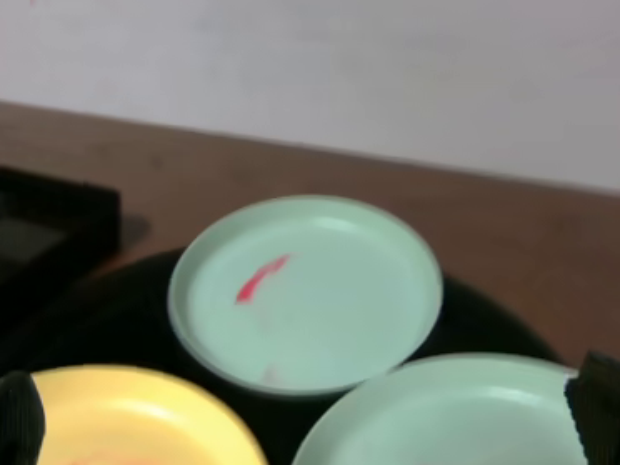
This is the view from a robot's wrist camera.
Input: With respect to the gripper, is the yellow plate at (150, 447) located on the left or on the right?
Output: left
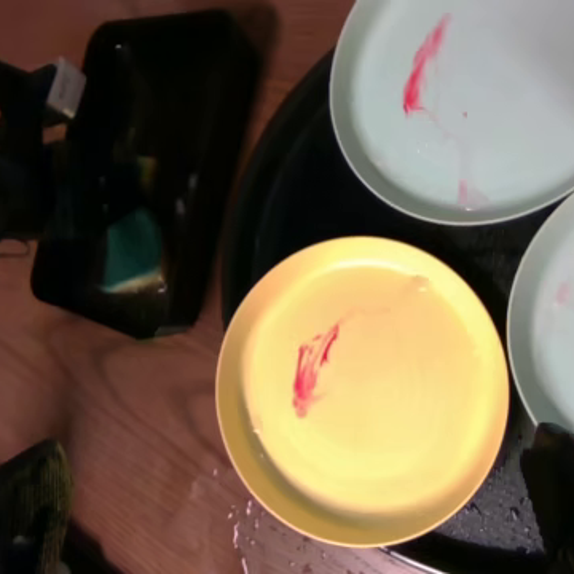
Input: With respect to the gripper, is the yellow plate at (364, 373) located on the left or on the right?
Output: right
